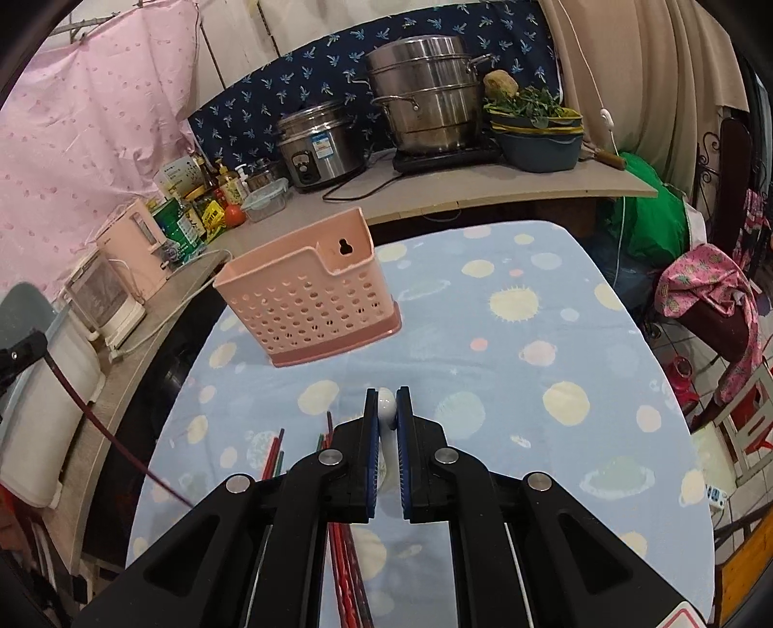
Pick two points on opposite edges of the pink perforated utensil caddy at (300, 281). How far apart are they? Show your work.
True span ~ 15.9 cm
Edges: (283, 236), (329, 355)
Span in pixels = sqrt((329 - 283)**2 + (355 - 236)**2) = 128 px
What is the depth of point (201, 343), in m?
0.71
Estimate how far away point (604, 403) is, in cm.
22.1
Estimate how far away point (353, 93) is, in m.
0.83
